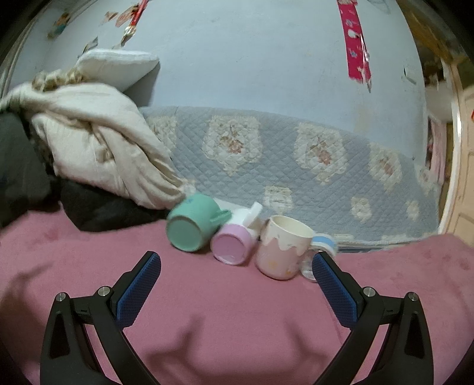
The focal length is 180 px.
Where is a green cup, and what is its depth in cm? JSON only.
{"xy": [192, 226], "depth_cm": 29.2}
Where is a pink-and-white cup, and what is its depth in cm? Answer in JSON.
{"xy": [233, 243], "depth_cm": 29.9}
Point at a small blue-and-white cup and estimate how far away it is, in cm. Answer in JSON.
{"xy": [323, 241], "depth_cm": 32.4}
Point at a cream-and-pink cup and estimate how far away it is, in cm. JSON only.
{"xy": [282, 248], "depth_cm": 26.9}
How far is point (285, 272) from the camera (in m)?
0.278
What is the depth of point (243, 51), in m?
0.561
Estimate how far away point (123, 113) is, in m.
0.341
